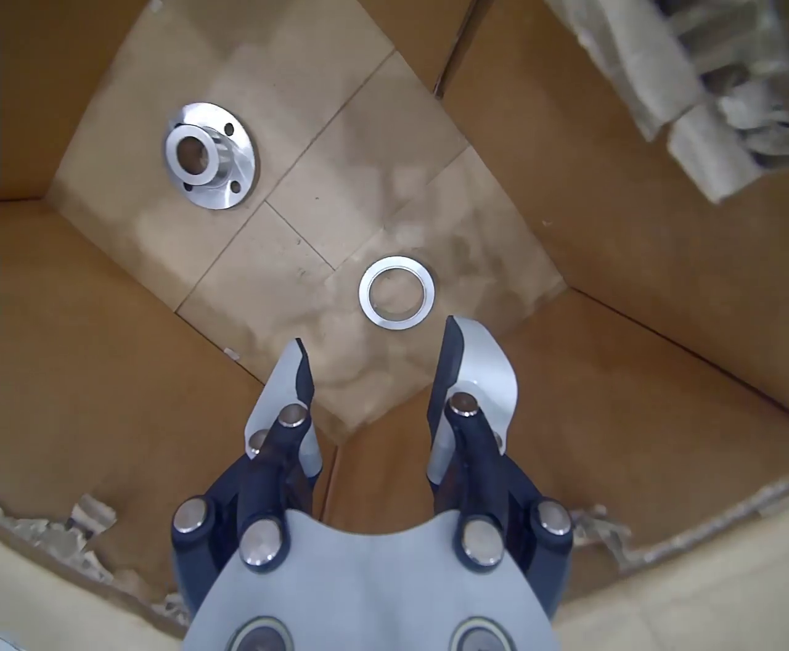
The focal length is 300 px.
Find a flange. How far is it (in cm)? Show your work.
Pixel: (209, 152)
Edges: (209, 103), (209, 208)
Apparent span = 208 - 103 = 105 px
Real span: about 5.9 cm
Distance = focal length * real span / apparent span = 300 * 5.9 / 105 = 16.9 cm
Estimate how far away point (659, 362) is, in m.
0.120
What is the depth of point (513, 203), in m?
0.183
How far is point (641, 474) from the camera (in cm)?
9.8
